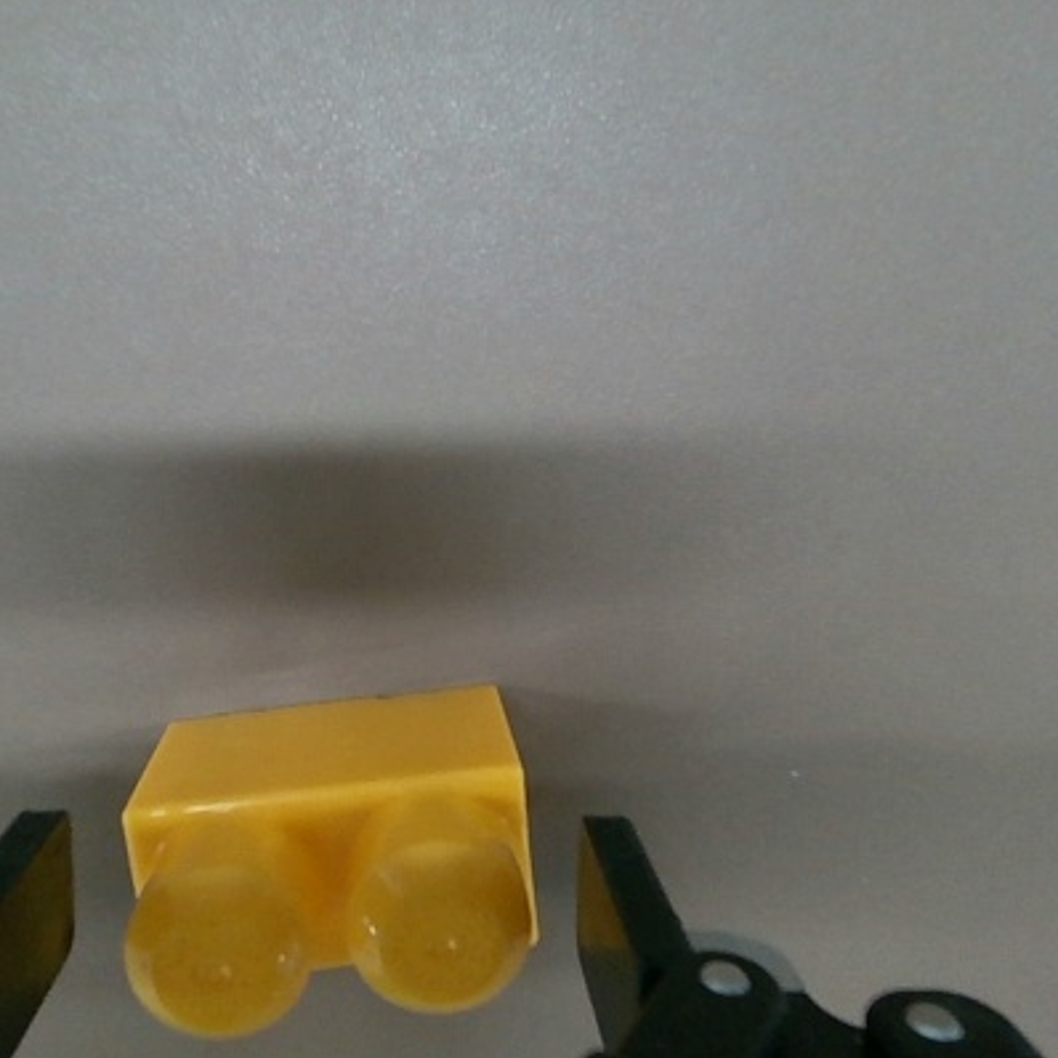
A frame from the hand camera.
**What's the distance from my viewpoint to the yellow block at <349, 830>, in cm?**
Roughly 16.4 centimeters from the viewpoint.

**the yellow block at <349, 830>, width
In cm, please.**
My estimate is 6.0 centimeters.

